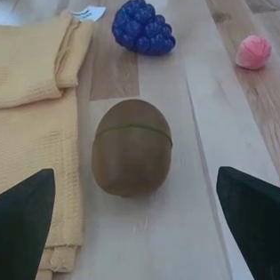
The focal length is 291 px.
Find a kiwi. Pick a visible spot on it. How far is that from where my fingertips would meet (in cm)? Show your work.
Where the fingertips would meet: at (137, 178), depth ≈ 10.9 cm
Kiwi: at (131, 148), depth ≈ 17.0 cm
Ahead = object depth − fingertip depth = 17.0 − 10.9 = 6.1 cm
Right of the fingertips ≈ 0.3 cm
Down from the fingertips ≈ -0.8 cm
Straight-line distance = √(ahead² + right² + down²) = √(6.1² + 0.3² + (-0.8)²) = 6.2 cm
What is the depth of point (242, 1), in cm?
33.9
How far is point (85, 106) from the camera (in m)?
0.261
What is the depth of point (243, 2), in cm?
33.7
